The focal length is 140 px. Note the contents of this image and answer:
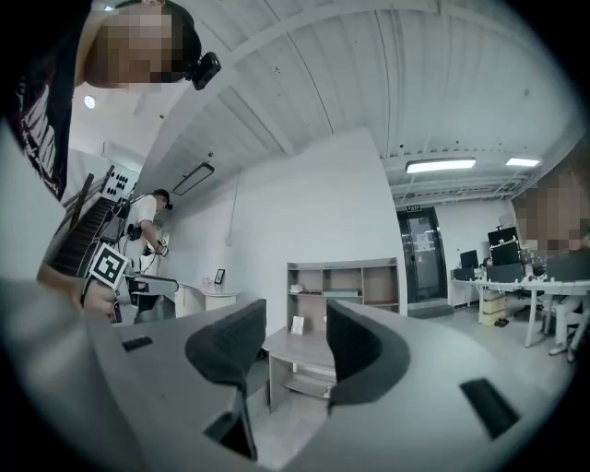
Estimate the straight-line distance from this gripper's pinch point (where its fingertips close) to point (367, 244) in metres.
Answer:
1.133

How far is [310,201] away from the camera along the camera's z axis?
1399 mm

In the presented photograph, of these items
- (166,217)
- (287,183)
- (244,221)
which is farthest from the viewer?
(166,217)

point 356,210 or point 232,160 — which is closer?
point 356,210

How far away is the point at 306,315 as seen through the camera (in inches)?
44.75

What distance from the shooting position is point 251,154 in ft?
6.033

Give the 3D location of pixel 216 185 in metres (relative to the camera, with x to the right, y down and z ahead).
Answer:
(-1.523, -0.937, 2.404)

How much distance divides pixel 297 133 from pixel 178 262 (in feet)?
11.026

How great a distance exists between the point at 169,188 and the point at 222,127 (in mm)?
2114

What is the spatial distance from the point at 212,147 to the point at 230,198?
31.76 inches

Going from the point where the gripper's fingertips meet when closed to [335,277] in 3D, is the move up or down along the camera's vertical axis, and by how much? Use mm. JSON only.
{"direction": "down", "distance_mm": 310}

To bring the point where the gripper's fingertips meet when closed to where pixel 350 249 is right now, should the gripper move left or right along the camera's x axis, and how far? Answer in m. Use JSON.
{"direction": "right", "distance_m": 0.477}

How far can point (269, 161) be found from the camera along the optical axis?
1857mm

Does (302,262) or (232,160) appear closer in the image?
(302,262)

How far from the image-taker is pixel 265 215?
162.1 cm

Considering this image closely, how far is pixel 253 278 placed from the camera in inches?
58.77

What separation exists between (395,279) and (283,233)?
1.094m

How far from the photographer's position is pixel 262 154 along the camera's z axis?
1859 mm

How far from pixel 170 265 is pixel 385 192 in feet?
14.477

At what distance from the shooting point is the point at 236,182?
6.850ft

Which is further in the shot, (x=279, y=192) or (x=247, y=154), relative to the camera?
(x=247, y=154)

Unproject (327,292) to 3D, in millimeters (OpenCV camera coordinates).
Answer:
(241, 431, 960)

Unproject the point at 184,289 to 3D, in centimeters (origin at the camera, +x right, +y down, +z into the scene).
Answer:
(-127.5, 63.8, 130.1)

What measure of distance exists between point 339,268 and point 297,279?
0.438 m

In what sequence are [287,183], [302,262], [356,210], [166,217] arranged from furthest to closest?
[166,217]
[287,183]
[302,262]
[356,210]

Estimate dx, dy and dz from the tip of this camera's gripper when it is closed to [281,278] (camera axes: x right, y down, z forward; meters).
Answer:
(-0.124, 0.392, 1.231)

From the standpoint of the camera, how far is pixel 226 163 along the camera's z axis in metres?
1.962
